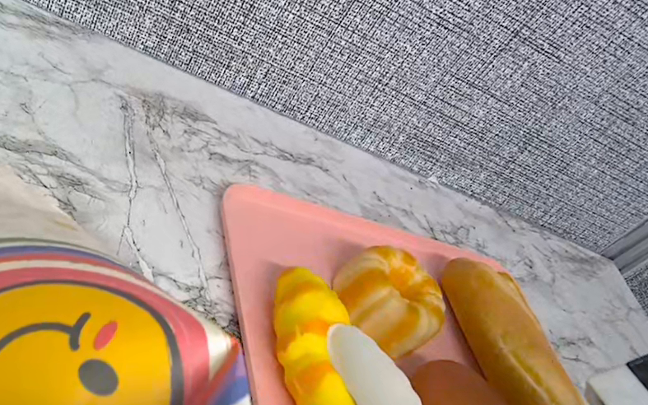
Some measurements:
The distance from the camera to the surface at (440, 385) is 451 mm.
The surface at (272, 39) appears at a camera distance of 637 mm.
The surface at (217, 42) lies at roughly 621 mm from the camera.
